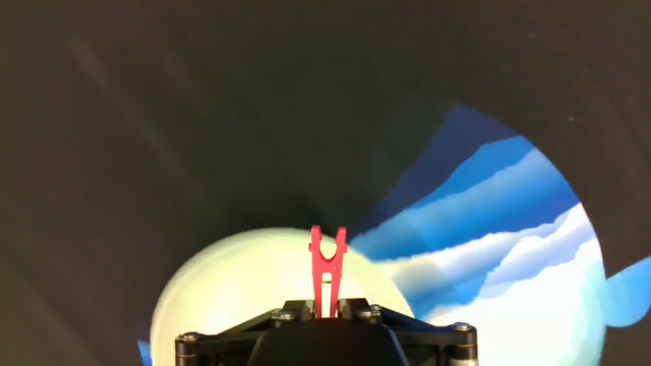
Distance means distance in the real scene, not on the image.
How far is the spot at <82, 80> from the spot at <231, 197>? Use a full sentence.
The direct distance between the spot at <82, 80> and the spot at <231, 197> works out to 5.4 inches.
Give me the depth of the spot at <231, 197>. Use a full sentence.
From the lens, the spot at <231, 197> is about 13.7 inches away.
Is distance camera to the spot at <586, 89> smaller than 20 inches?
Yes.
